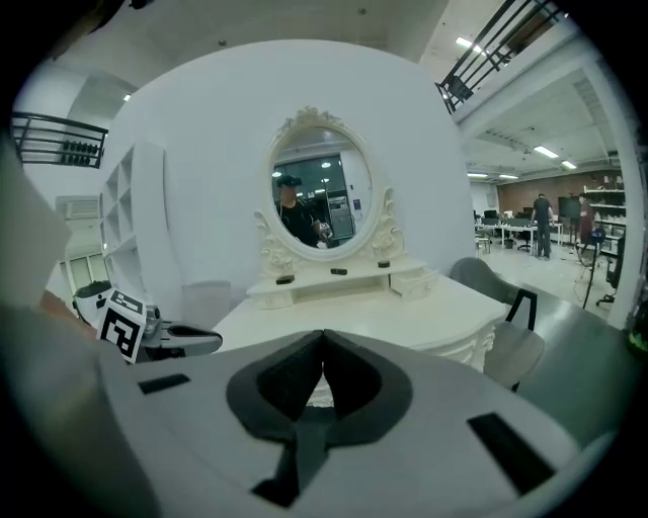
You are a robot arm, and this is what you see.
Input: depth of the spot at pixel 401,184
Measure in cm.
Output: 61.7 centimeters.
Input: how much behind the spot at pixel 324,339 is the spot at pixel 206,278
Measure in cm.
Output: 66.5 centimeters.
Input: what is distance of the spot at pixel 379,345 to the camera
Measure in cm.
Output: 8.0 centimeters.
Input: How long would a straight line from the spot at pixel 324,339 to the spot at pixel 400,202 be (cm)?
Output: 70.8 centimeters.
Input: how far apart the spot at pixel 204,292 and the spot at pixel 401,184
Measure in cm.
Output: 120.2 centimeters.
